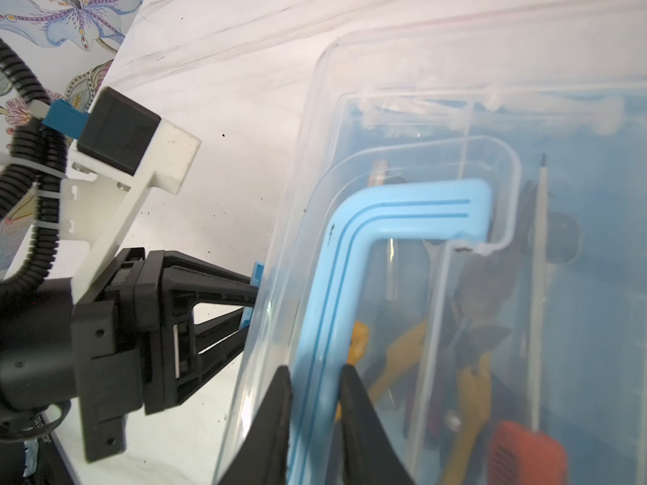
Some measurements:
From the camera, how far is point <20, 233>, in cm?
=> 45.8 centimetres, roughly.
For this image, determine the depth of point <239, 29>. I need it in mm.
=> It's 324 millimetres away.
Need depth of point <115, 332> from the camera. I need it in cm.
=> I'd say 10.9 centimetres.
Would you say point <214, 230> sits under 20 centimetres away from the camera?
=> No.
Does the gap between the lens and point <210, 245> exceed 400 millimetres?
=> No.
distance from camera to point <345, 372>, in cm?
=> That's 9.0 centimetres.
